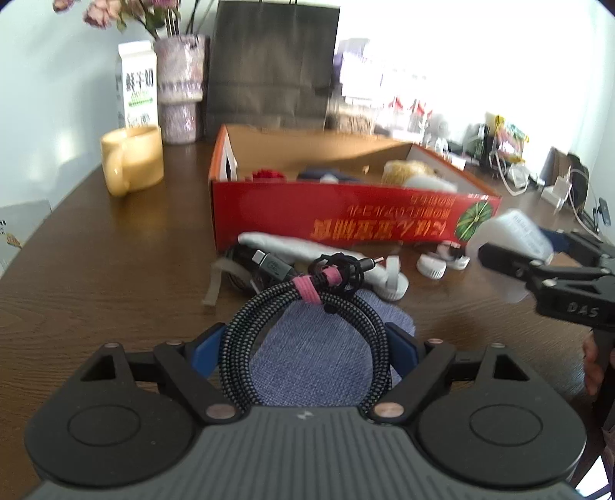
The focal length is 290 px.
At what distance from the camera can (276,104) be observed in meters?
0.54

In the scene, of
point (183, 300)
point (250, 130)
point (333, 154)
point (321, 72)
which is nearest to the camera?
point (183, 300)

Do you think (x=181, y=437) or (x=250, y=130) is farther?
(x=250, y=130)

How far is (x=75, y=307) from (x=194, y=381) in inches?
7.50

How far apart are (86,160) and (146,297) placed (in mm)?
684

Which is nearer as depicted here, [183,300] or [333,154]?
[183,300]

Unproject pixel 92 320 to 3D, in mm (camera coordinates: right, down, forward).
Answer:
(-164, 49, 172)

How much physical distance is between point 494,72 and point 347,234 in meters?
0.89

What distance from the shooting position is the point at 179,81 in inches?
17.83

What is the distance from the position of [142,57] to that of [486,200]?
1.998 feet

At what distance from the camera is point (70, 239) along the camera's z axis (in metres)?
0.24

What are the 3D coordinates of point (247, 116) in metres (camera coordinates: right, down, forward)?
(-0.121, -0.294, 0.543)

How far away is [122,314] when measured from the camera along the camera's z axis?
0.18 metres

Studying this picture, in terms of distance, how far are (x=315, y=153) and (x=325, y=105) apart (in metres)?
0.19

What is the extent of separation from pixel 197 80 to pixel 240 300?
19.73 inches

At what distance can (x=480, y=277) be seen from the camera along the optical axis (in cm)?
27.3

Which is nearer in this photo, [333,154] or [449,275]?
[449,275]

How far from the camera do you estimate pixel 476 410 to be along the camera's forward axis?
0.05 meters

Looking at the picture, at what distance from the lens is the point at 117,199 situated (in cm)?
32.4

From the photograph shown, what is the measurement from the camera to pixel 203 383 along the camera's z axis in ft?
0.23

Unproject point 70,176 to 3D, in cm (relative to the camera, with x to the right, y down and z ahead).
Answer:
(-67.6, -23.1, 59.8)

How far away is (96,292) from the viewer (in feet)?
0.64

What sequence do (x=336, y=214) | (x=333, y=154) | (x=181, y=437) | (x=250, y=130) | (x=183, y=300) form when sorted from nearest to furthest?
(x=181, y=437), (x=183, y=300), (x=336, y=214), (x=250, y=130), (x=333, y=154)
